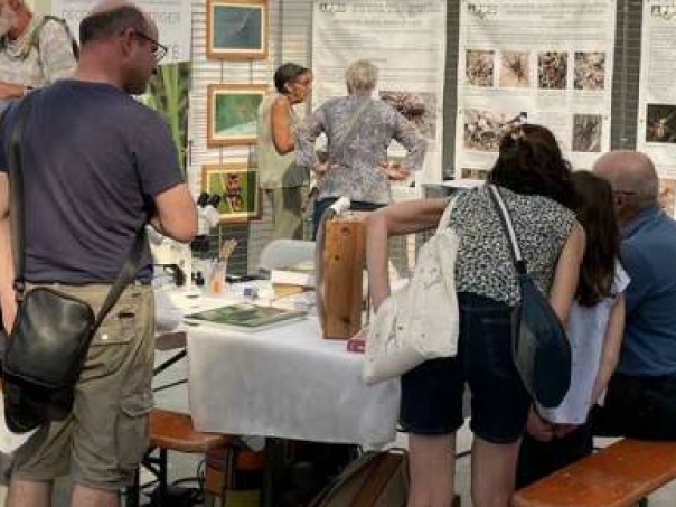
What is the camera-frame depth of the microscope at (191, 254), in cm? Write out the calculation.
Opposite edges: (201, 194), (200, 286)
Real size across the line of sight ≈ 31.1 cm
Apparent size = √((201 - 200)² + (286 - 194)²) = 92 px
Focal length ≈ 1440 px
Depth = focal length · real size / apparent size = 1440 · 31.1 / 92 = 486.8 cm
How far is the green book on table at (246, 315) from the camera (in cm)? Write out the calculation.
Opposite edges: (186, 316), (304, 315)
Real size across the line of sight ≈ 34.0 cm
Apparent size = √((304 - 186)² + (316 - 315)²) = 118 px
Depth = focal length · real size / apparent size = 1440 · 34.0 / 118 = 414.9 cm
